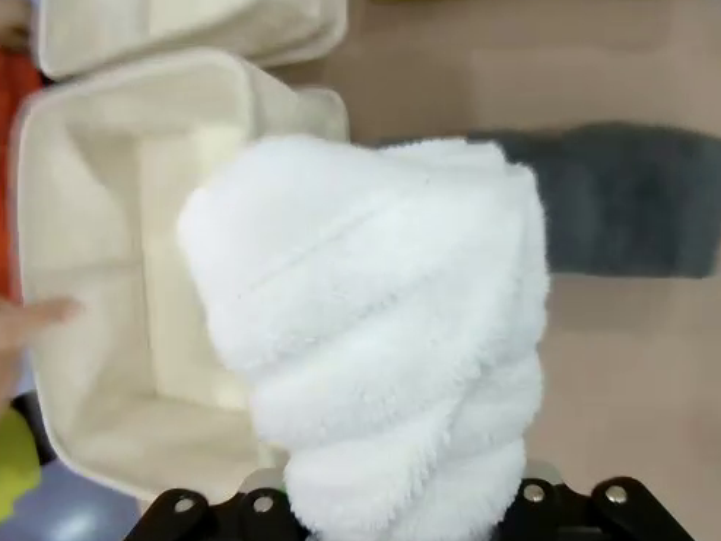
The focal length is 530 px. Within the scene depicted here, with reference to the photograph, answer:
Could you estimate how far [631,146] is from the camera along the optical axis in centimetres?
26.5

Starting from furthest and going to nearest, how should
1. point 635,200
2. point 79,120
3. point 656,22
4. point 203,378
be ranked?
1. point 203,378
2. point 79,120
3. point 656,22
4. point 635,200

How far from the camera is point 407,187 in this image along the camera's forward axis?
91 millimetres

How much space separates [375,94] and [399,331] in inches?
12.62

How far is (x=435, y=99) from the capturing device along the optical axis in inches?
14.33

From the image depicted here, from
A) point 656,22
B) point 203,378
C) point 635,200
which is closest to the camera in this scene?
point 635,200

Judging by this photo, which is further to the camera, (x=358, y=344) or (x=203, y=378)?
(x=203, y=378)

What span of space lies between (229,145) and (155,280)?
0.478 ft

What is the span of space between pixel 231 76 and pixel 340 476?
0.248m

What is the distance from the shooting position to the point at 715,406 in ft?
1.046

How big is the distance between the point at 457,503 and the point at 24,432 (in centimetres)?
190.6

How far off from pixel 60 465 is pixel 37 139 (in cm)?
184.4

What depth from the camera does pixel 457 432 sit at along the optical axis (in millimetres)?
96

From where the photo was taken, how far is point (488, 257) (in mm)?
91

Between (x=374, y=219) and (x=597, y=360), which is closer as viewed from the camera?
(x=374, y=219)

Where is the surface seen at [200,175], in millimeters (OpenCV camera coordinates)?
(-137, -81, 435)

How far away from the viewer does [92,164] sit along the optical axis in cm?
40.0

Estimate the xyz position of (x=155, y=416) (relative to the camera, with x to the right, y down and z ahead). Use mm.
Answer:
(-183, 127, 435)

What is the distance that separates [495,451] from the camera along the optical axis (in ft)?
0.327

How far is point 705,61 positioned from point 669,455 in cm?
29.2

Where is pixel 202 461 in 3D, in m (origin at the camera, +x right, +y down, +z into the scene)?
(-0.119, 0.140, 0.365)

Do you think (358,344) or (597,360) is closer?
(358,344)

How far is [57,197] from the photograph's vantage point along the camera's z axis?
376 millimetres
